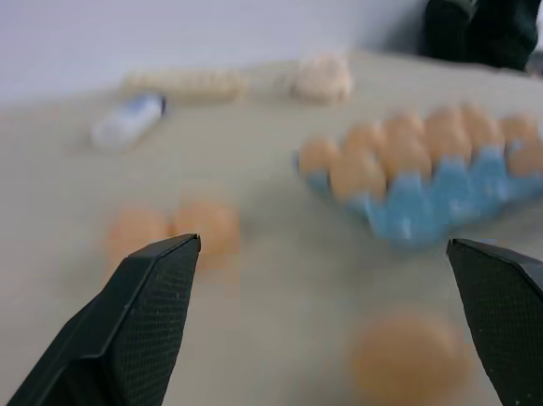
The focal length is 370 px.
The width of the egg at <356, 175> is 37 millimetres.
